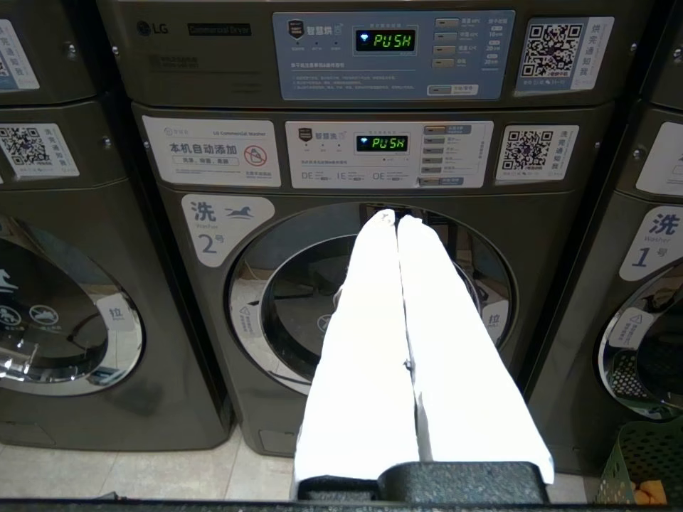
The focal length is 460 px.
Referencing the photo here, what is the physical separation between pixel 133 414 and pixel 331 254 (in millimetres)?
739

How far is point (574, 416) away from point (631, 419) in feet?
0.39

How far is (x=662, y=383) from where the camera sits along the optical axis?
92.4cm

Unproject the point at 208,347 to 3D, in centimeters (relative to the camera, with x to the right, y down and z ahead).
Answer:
(-31.6, 21.8, 113.1)

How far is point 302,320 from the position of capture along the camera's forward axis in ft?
3.01

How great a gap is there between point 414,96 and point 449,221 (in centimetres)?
21.7

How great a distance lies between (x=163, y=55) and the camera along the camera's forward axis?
59.0cm

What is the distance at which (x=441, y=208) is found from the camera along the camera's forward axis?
71.5cm

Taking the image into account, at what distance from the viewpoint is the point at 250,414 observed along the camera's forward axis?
1150 millimetres

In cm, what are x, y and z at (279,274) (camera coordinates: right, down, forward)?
(-10.8, 3.2, 83.8)

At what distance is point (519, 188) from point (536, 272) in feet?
0.61

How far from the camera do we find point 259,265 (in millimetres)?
822

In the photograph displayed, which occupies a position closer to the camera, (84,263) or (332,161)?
(332,161)

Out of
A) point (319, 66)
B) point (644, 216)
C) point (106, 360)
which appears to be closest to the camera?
point (319, 66)

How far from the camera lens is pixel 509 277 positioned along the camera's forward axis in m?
0.81

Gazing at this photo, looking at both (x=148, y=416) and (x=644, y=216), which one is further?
(x=148, y=416)

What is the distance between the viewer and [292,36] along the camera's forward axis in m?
0.56

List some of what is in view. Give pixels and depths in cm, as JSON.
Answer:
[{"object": "pale tiled floor", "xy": [112, 469], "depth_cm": 127.7}]
